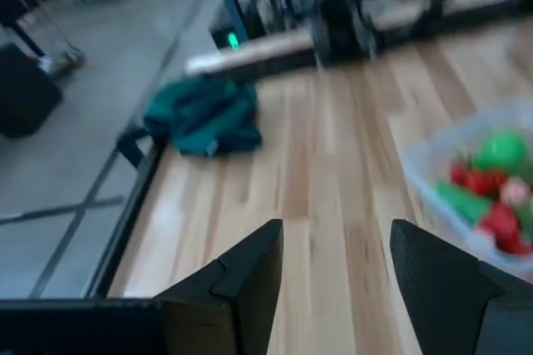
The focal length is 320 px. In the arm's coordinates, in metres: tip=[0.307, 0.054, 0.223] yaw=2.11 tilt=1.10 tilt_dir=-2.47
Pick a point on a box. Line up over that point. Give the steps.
Box: pixel (509, 187)
Where the gripper would land: below the image
Offset right in the image ≈ 0.148 m
Offset up in the image ≈ 0.162 m
Image right, in the arm's axes = (cos(yaw), sin(yaw)) = (cos(2.11), sin(2.11)) = (-0.513, 0.858)
Image up, in the arm's axes = (-sin(yaw), cos(yaw)) = (-0.858, -0.513)
Move = offset right × image right + offset up × image up = 0.148 × (-0.513, 0.858) + 0.162 × (-0.858, -0.513) = (-0.215, 0.044) m
New position = tip + move = (0.307, 0.054) + (-0.215, 0.044) = (0.092, 0.098) m
Distance to move = √((-0.215)² + 0.044²) = 0.219 m
Lined up before moving (within 0.02 m)? 0.219 ≥ 0.02, so no
